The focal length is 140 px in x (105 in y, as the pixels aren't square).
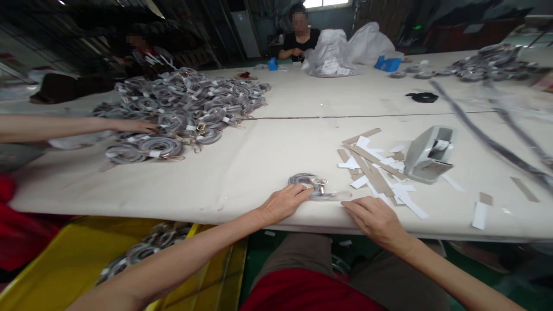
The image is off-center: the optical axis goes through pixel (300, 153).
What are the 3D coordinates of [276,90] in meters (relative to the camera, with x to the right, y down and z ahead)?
(-0.166, -0.573, 0.952)

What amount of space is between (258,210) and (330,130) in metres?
0.451

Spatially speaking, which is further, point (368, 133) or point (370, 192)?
point (368, 133)

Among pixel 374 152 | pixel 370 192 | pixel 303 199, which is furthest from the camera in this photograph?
pixel 374 152

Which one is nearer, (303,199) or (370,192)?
(303,199)

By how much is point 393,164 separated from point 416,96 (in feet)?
1.912

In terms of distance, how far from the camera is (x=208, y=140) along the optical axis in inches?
21.96

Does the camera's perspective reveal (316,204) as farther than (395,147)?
No

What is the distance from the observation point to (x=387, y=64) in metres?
1.033

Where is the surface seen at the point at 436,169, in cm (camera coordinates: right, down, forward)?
(31.7, 5.0, 32.5)

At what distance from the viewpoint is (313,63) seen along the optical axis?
1.078m

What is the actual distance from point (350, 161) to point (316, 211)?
0.222m

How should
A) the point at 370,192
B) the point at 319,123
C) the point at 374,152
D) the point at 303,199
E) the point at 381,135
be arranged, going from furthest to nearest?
the point at 319,123 → the point at 381,135 → the point at 374,152 → the point at 370,192 → the point at 303,199

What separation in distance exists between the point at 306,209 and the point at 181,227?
878mm

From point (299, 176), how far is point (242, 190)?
0.174 m

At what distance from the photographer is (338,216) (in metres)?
0.339

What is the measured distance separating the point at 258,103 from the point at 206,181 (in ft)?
1.951

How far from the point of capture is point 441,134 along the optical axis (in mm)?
387

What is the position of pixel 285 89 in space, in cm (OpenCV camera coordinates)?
(-10.7, -58.6, 95.8)

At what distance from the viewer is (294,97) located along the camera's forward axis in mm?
841

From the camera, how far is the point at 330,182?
1.313ft

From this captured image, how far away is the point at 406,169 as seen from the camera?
0.403m

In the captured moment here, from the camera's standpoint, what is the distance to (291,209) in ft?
1.029
